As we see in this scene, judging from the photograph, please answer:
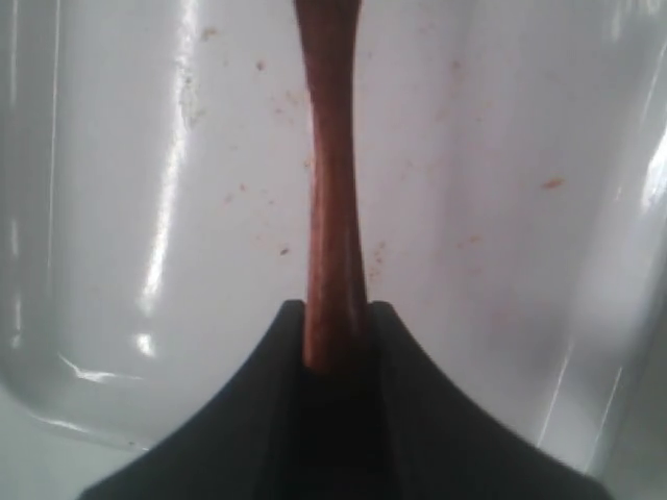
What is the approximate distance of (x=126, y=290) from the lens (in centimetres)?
17.2

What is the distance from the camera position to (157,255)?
6.63 inches

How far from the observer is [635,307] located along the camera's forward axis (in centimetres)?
14.5

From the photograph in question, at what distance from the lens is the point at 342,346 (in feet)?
0.32

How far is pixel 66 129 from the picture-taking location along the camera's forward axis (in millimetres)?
167

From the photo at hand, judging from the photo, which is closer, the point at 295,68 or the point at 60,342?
the point at 295,68

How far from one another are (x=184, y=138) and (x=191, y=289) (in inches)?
1.92

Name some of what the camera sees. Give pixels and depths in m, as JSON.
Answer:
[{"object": "white tray", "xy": [156, 208], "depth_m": 0.166}, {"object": "dark red-brown wooden spoon", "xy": [331, 198], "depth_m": 0.098}]

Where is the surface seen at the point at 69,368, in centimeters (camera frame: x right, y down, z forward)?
(-9.1, 5.0, 18.0)

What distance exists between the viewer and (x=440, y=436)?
0.230 ft

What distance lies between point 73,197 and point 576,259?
0.16 m

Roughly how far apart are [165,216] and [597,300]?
132 mm

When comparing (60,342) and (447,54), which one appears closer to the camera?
(447,54)

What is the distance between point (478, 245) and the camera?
150 mm

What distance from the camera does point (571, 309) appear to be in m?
0.15

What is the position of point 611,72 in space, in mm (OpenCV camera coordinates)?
(74, -41, 138)

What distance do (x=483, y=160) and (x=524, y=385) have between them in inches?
2.69

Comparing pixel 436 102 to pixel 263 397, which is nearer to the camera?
pixel 263 397
